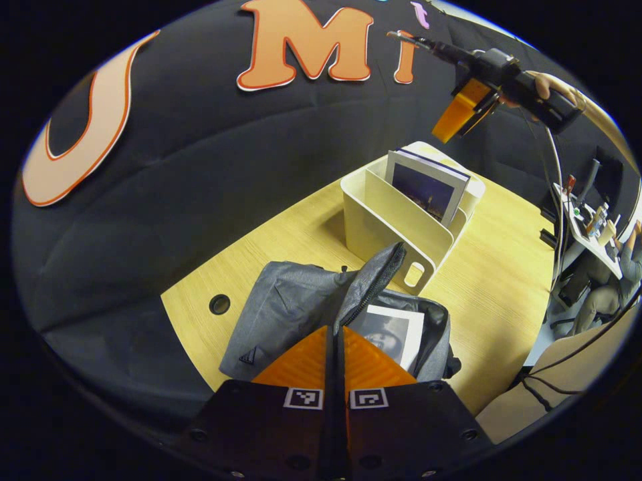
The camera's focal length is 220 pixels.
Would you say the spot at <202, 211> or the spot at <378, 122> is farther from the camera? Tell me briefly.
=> The spot at <378, 122>, it's more distant.
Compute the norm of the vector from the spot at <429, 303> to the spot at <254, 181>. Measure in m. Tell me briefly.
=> Best guess: 0.464 m.
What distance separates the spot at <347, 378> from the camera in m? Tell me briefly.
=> Maybe 0.078 m.
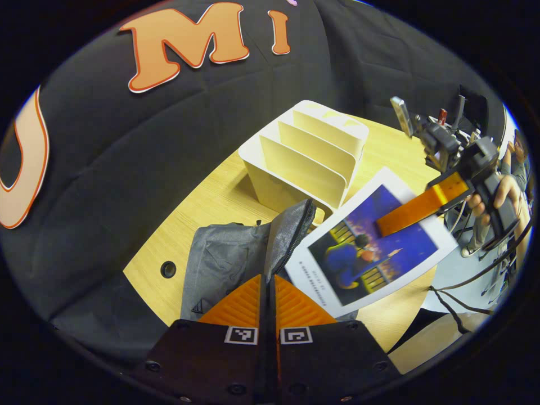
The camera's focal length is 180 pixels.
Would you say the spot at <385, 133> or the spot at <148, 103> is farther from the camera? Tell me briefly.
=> The spot at <385, 133>, it's more distant.
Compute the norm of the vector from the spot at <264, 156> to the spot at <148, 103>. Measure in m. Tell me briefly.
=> Best guess: 0.327 m.
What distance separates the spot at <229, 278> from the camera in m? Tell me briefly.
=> Maybe 0.351 m.
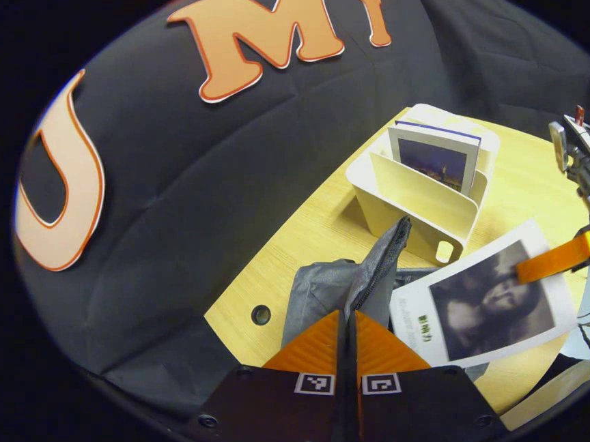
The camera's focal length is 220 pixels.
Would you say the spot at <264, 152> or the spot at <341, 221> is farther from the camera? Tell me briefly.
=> The spot at <341, 221>, it's more distant.
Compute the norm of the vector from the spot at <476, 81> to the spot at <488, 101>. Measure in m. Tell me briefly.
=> Best guess: 0.156 m.
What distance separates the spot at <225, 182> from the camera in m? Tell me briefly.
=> Maybe 0.399 m.
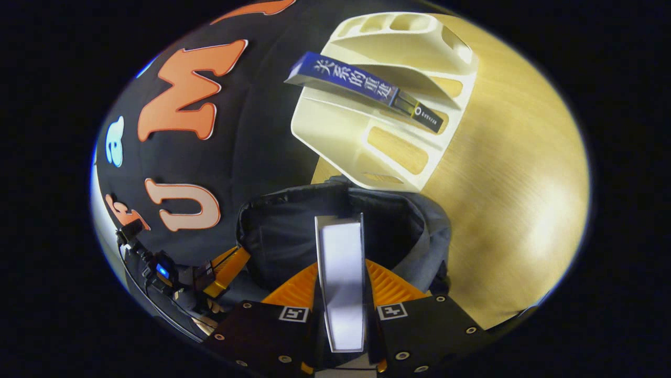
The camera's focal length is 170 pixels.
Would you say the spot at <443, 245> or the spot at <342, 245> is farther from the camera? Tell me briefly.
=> The spot at <443, 245>, it's more distant.
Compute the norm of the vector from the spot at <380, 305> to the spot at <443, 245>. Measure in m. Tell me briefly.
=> Best guess: 0.186 m.
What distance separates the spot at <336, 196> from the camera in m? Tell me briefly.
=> Maybe 0.274 m.
